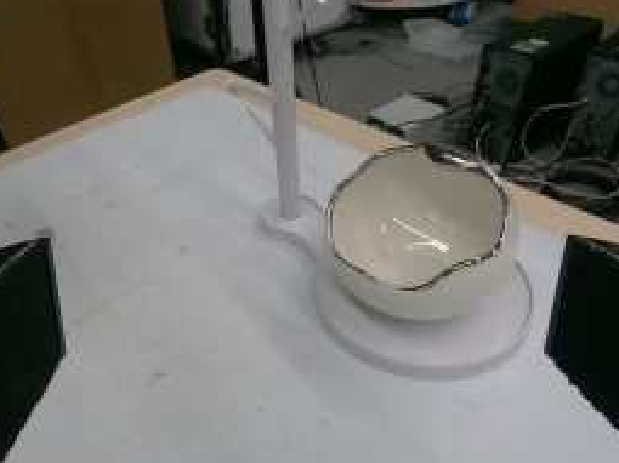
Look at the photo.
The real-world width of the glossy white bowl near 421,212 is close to 0.124 metres.
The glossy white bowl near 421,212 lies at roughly 0.411 metres from the camera.
